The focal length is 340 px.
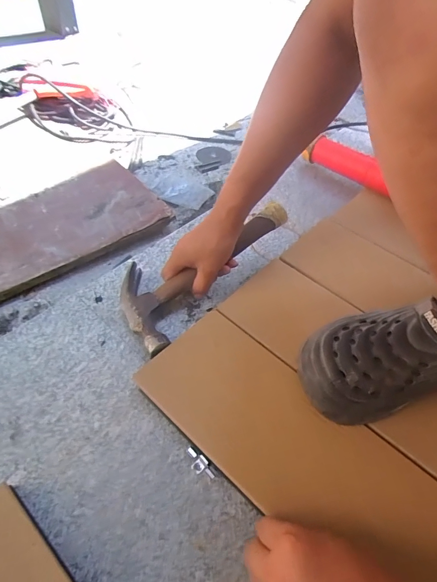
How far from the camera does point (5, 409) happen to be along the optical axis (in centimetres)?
39.6

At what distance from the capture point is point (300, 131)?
0.386 m

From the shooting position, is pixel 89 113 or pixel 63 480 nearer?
pixel 63 480

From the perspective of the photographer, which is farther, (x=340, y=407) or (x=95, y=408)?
(x=95, y=408)

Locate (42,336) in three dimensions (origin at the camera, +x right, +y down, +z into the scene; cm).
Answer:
(-23.5, 6.1, 45.9)

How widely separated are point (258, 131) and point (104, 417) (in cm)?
37.5

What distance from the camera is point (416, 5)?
123mm

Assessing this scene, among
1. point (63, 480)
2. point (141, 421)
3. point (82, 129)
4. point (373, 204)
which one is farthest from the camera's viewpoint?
point (82, 129)

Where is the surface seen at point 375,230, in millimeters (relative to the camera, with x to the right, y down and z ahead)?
(283, -110, 617)

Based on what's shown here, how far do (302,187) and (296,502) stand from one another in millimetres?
566

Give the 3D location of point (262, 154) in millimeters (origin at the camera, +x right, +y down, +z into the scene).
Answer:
(52, -158, 398)

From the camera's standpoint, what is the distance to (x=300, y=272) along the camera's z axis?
1.829ft

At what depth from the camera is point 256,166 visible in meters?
0.404

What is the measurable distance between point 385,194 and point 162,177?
498mm

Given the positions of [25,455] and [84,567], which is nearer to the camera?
[84,567]

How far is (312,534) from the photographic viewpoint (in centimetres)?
25.7

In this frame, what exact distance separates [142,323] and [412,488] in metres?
0.361

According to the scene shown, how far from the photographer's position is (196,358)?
1.427 feet

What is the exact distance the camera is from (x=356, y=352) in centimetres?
38.6

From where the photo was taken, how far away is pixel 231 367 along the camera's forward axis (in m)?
0.439

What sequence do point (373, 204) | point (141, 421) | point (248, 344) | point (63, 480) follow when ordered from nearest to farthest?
1. point (63, 480)
2. point (141, 421)
3. point (248, 344)
4. point (373, 204)

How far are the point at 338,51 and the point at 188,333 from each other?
345mm

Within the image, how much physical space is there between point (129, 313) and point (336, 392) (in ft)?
0.915
